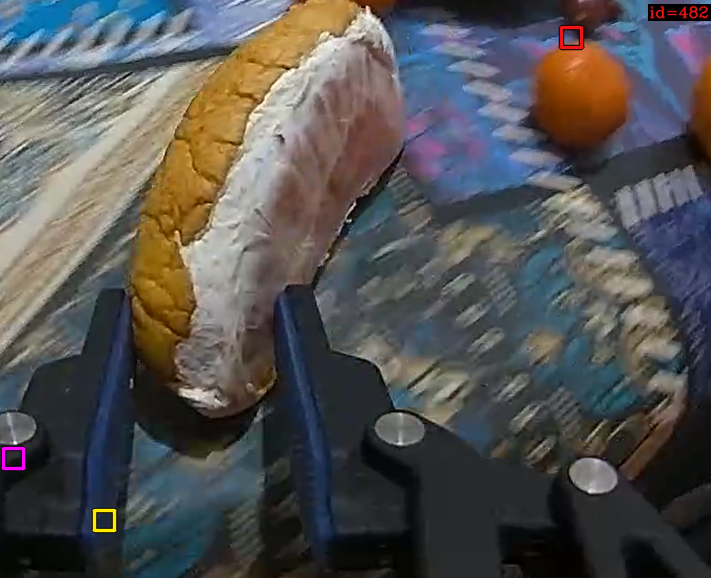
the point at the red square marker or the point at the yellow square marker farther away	The point at the red square marker
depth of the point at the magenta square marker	7 cm
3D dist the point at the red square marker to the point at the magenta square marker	25 cm
